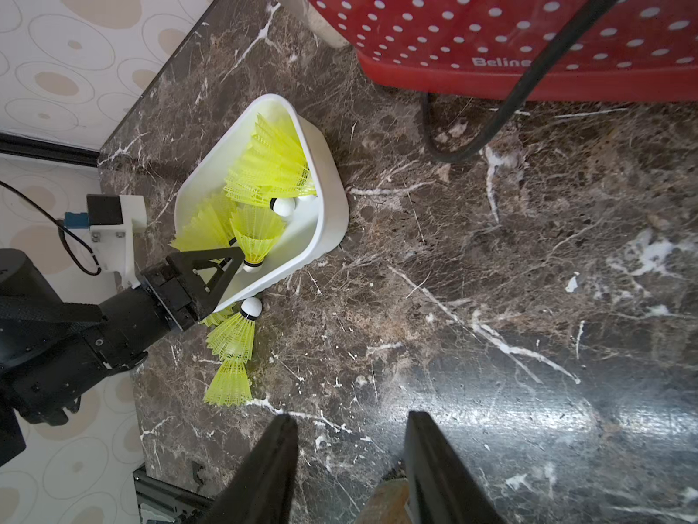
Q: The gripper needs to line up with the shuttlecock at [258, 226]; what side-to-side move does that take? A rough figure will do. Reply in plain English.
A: The arm's lateral step to align the jaws with the shuttlecock at [258, 226] is 5 inches left.
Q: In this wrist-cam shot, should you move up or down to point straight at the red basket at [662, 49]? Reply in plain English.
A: Seen from the hand camera, aiming at the red basket at [662, 49] calls for a shift up.
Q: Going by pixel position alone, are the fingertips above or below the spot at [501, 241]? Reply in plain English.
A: In the picture, the fingertips are below the spot at [501, 241].
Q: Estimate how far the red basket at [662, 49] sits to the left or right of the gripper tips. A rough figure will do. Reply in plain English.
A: The lateral offset of the red basket at [662, 49] from the gripper fingertips is 6 inches right.
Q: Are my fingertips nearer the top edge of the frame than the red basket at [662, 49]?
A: No.
